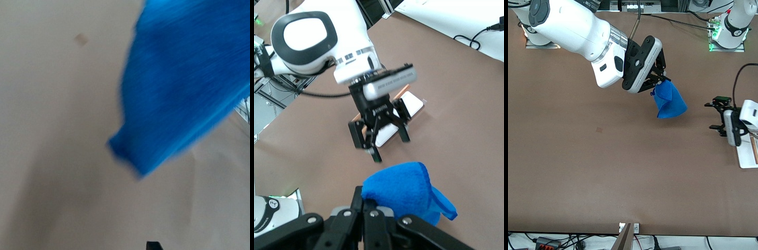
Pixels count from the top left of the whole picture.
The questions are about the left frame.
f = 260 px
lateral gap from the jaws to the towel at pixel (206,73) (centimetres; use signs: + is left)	-10.9
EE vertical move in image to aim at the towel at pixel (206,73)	up
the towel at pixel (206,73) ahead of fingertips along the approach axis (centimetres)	6.1
